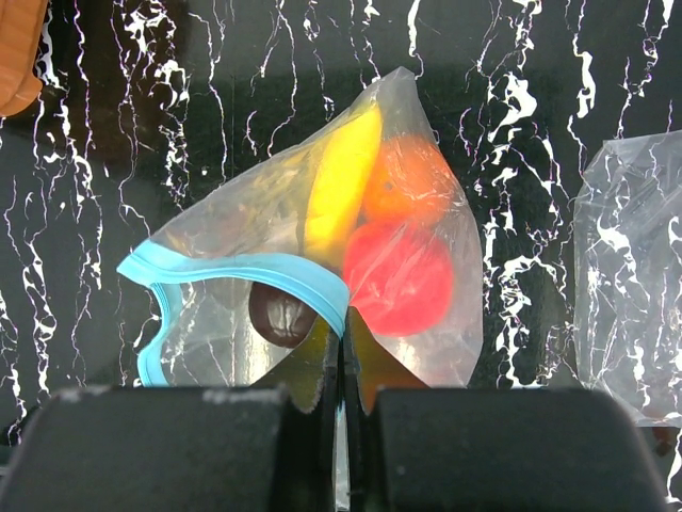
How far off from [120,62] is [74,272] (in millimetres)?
211

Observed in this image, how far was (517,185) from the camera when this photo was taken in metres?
0.353

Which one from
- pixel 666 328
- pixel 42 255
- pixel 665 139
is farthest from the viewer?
pixel 42 255

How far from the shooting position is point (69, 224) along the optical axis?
1.361 ft

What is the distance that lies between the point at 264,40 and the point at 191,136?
0.362 feet

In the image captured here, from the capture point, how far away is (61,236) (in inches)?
16.42

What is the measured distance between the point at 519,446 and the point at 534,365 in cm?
37.3

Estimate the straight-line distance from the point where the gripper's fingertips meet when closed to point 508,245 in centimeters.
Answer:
25.5

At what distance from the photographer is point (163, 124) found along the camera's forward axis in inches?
15.47

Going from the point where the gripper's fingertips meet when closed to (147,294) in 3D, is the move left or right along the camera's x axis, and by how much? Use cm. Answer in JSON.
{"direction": "left", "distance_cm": 19.3}

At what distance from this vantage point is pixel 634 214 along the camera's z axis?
13.40 inches

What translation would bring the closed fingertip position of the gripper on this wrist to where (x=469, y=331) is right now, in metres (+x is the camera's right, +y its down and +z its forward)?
(0.109, 0.041, 0.210)

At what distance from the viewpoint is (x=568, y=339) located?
0.357 m

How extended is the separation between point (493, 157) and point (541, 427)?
35.5 centimetres

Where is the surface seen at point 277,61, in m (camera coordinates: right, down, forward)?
(-0.061, -0.179, 0.374)

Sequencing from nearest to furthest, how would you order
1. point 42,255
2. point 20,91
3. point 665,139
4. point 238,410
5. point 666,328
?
1. point 238,410
2. point 665,139
3. point 666,328
4. point 20,91
5. point 42,255

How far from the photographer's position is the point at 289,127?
377 mm

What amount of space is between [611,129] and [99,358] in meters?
0.520

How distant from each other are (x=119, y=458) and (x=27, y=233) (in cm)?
50.0

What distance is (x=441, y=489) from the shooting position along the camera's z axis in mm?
29

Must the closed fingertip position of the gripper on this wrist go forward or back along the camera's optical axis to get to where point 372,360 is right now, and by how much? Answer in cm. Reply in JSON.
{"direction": "back", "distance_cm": 5.5}

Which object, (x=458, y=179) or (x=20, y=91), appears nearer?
(x=458, y=179)

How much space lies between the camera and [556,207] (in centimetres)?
35.0

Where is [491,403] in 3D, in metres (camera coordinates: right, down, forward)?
(0.012, 0.011, 0.033)

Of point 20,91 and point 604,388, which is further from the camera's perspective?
point 20,91

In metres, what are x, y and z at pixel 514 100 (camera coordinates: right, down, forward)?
(0.142, -0.134, 0.348)

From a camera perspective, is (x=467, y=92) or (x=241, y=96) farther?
(x=241, y=96)
